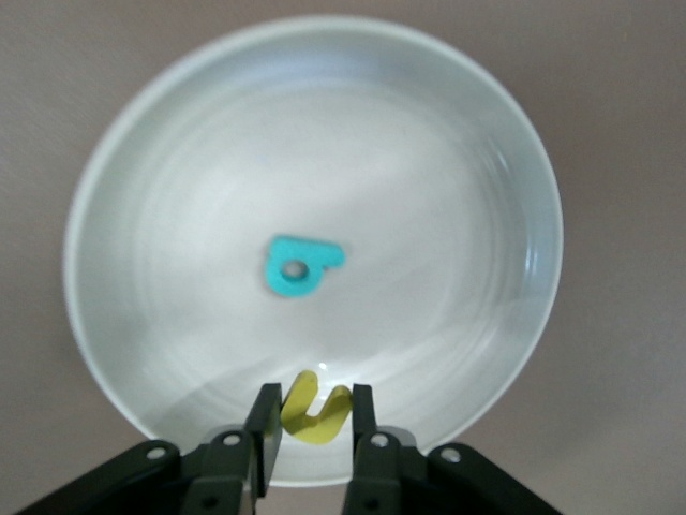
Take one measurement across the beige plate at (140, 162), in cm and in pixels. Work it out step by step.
True size ≈ 19.0 cm
Opposite edges: (66, 233), (562, 235)
Size in pixels = √((562 - 66)² + (235 - 233)²) = 496 px
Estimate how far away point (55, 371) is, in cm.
18.1
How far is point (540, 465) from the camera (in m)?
0.259
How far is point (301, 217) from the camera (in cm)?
17.4
